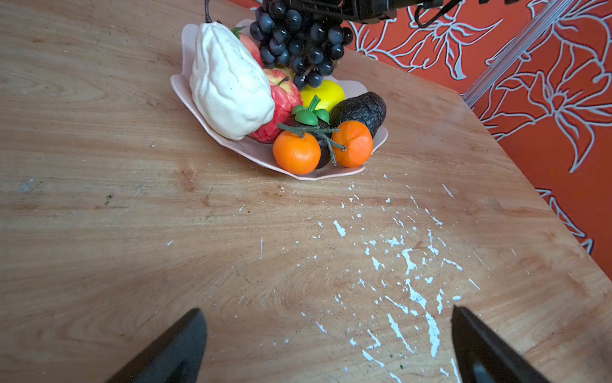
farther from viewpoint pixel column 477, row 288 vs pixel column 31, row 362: Pixel column 477, row 288
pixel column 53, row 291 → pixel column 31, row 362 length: 36mm
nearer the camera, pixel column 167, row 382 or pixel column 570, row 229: Pixel column 167, row 382
